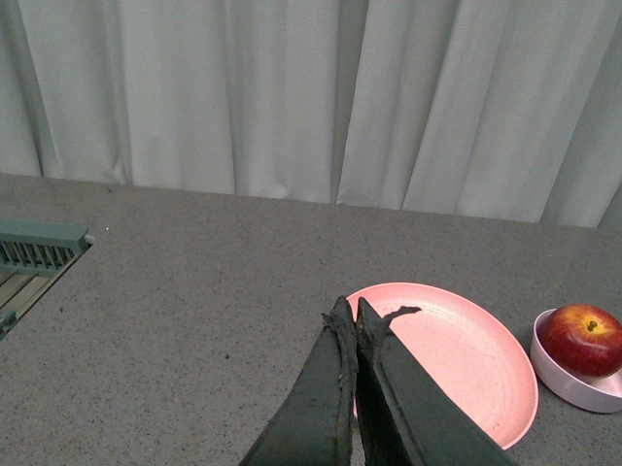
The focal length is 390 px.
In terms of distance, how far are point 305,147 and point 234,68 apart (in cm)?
17.6

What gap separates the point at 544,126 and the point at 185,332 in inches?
25.45

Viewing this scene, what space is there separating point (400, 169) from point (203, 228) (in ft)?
1.204

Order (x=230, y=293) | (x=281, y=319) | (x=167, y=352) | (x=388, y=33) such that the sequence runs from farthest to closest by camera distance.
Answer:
(x=388, y=33)
(x=230, y=293)
(x=281, y=319)
(x=167, y=352)

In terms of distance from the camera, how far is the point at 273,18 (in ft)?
1.945

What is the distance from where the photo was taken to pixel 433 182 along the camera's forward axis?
70.9cm

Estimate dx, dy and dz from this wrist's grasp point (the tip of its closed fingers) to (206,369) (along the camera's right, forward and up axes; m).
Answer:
(-0.123, 0.318, -0.123)

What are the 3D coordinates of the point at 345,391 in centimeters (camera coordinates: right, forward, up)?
(0.6, 6.8, -2.7)

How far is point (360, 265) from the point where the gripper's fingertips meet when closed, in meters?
0.495

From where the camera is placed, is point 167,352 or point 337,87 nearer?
point 167,352

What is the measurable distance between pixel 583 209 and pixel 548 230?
85 mm

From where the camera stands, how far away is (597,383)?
1.358 feet

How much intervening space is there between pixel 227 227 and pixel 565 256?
0.573 m

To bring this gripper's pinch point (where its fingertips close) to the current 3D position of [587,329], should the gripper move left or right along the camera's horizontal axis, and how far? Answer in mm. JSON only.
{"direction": "right", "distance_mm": 284}

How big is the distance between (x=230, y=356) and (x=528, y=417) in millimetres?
306

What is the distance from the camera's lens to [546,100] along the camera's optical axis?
627 millimetres

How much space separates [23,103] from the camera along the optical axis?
706 millimetres

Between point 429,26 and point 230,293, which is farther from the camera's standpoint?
point 429,26

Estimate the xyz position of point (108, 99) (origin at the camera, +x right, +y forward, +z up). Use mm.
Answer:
(-368, 701, 254)

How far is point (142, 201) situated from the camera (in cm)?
71.6

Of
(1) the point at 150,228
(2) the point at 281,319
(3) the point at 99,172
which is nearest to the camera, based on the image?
(2) the point at 281,319

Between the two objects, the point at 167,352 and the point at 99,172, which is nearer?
the point at 167,352

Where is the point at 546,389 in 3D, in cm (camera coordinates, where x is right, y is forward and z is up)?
(26.0, 42.2, -16.6)

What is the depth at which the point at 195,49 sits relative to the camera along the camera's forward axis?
0.624 m

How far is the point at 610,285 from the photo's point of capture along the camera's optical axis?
0.592m

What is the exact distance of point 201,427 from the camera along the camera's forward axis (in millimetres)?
365

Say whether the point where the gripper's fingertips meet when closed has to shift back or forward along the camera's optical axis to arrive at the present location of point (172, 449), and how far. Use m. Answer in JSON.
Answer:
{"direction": "forward", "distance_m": 0.244}
